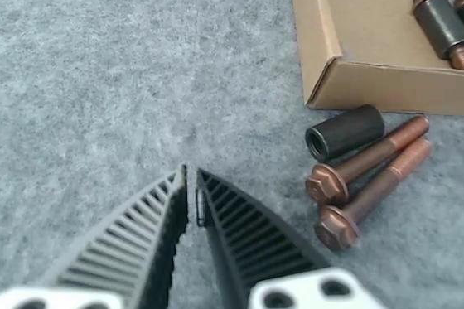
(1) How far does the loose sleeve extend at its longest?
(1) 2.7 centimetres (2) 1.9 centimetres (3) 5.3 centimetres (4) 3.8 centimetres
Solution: 4
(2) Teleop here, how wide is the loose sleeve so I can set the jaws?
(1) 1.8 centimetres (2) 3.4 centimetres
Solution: 1
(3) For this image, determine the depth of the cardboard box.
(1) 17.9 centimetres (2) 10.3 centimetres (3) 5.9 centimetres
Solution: 1
